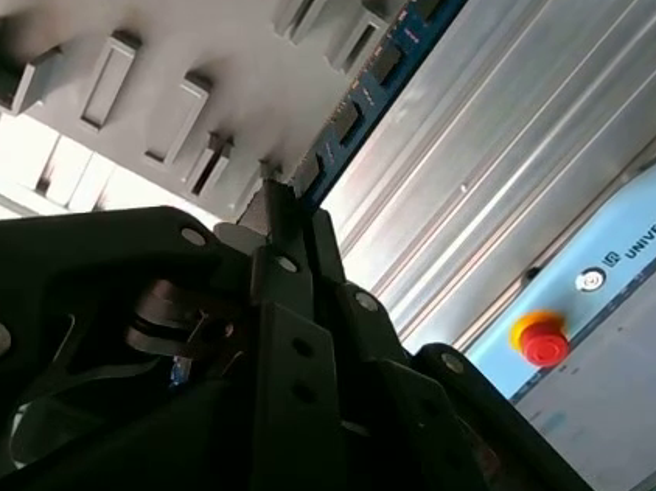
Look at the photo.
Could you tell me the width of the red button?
2.9cm
